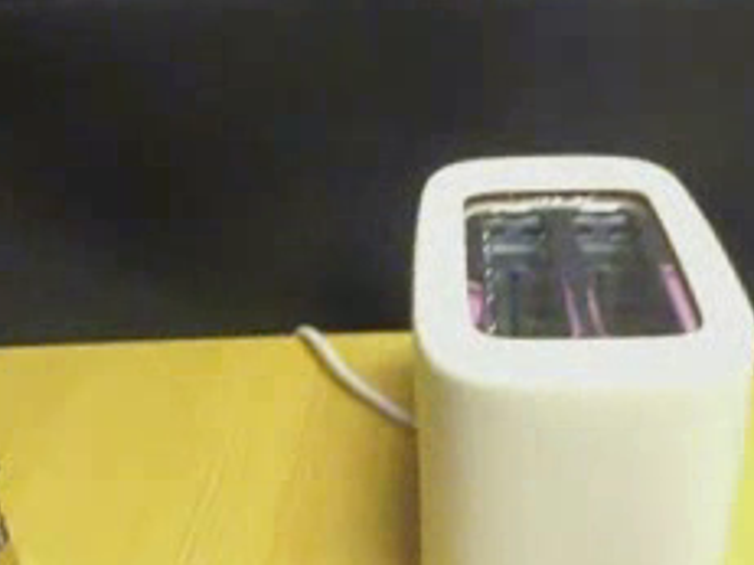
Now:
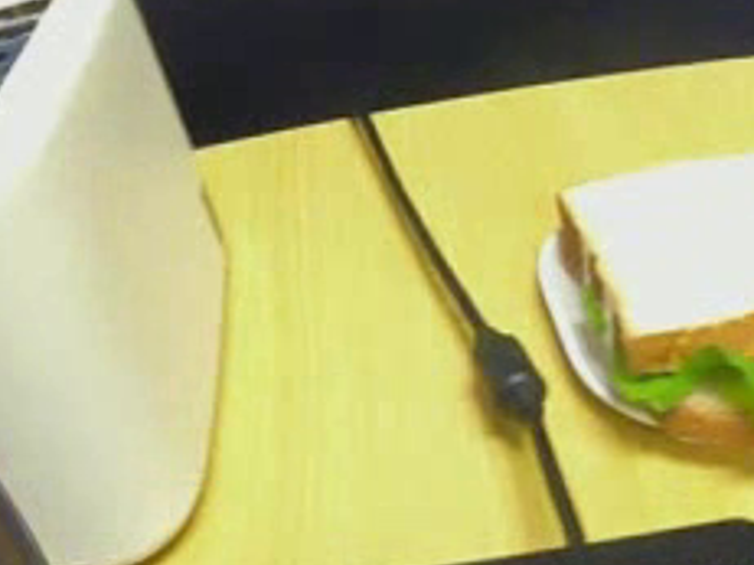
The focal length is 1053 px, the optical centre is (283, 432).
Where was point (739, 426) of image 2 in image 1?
out of view
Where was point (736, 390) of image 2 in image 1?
out of view
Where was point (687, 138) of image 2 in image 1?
out of view
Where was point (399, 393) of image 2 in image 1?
out of view
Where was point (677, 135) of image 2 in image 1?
out of view
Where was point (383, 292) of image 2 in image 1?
out of view
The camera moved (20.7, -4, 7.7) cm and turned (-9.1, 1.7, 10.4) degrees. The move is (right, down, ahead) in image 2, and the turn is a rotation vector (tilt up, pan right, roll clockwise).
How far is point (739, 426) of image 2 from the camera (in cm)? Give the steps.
Match in image 1: out of view, so can't triangulate
Depth by eye ≈ 29.7 cm
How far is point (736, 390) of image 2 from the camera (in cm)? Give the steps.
Match in image 1: out of view, so can't triangulate
Depth by eye ≈ 29.4 cm
